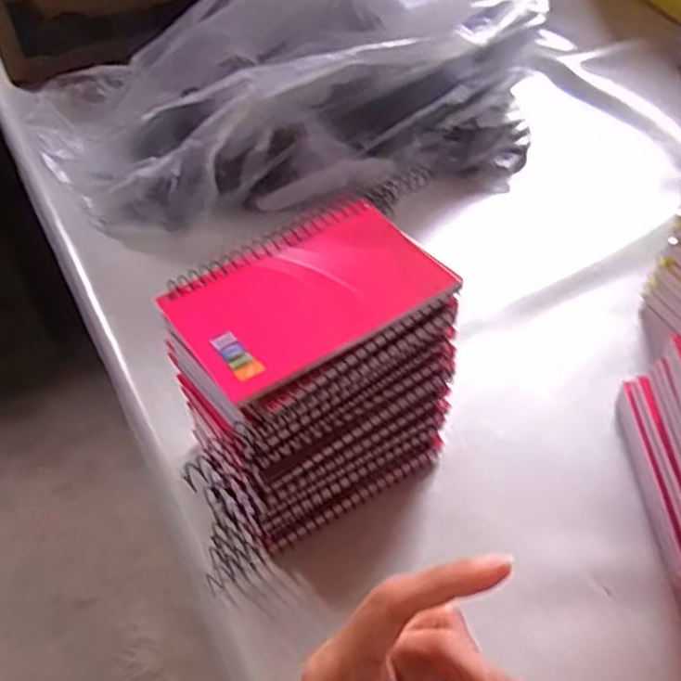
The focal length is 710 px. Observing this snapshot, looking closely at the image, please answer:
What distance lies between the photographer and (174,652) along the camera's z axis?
112.1 centimetres

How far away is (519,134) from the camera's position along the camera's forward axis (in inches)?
25.84

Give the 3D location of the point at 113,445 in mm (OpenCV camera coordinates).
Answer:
(-435, 202, 1361)

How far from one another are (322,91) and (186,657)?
2.980 ft

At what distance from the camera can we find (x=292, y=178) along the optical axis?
0.612m

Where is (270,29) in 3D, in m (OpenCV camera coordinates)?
(-0.060, -0.266, 0.606)

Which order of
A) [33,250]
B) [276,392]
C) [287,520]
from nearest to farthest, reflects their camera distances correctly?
1. [276,392]
2. [287,520]
3. [33,250]

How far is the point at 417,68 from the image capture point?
0.622 meters

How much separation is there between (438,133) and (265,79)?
0.168 m

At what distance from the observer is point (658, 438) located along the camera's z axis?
442mm

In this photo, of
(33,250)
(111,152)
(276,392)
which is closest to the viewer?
(276,392)

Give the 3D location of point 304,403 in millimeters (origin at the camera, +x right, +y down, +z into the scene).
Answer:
(-17, 29, 333)

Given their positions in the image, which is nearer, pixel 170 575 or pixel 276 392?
pixel 276 392

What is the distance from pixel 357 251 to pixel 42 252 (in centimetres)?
122.9

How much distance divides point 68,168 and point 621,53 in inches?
23.66

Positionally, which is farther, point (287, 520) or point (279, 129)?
point (279, 129)

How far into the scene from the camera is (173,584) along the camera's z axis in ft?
3.870

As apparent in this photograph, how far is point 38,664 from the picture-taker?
44.26 inches

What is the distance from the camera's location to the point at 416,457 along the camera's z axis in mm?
443

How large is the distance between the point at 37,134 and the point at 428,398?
42.7 cm

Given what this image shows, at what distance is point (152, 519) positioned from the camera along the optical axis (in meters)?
1.235

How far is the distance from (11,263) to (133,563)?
2.170ft
